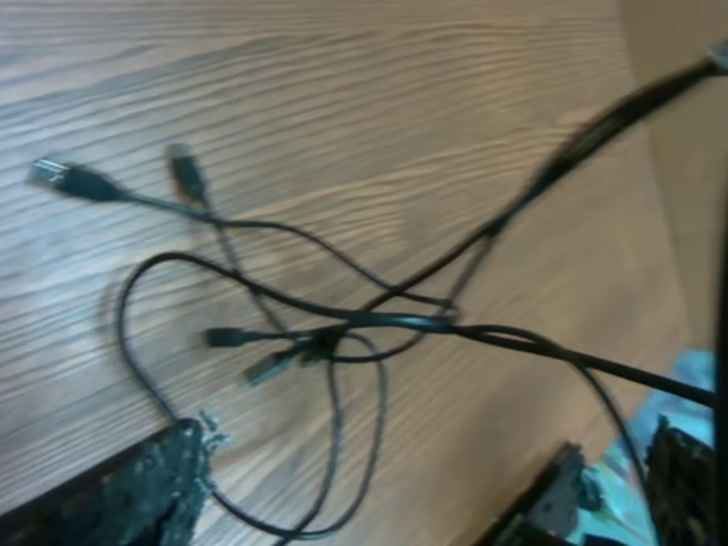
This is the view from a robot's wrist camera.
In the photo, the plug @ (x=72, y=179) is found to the left of the gripper.
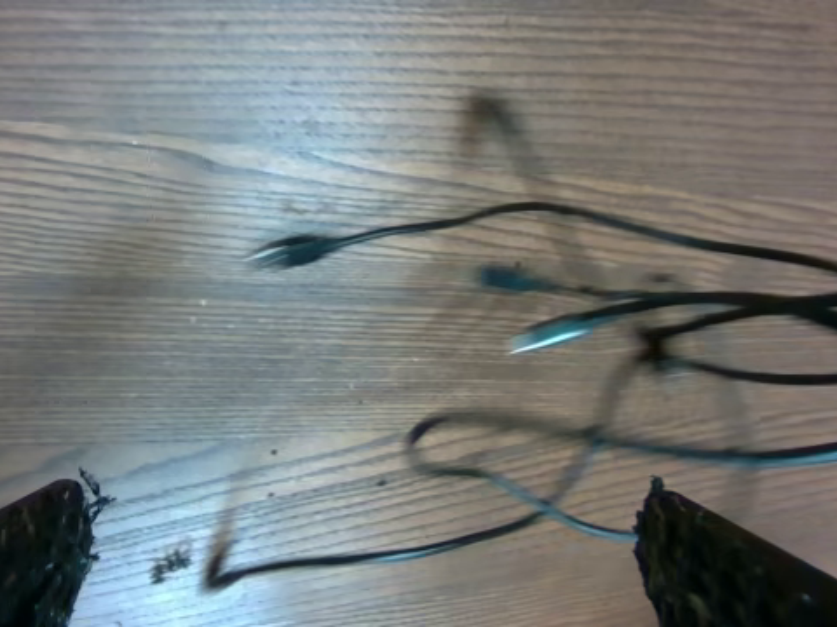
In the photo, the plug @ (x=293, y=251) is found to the left of the gripper.
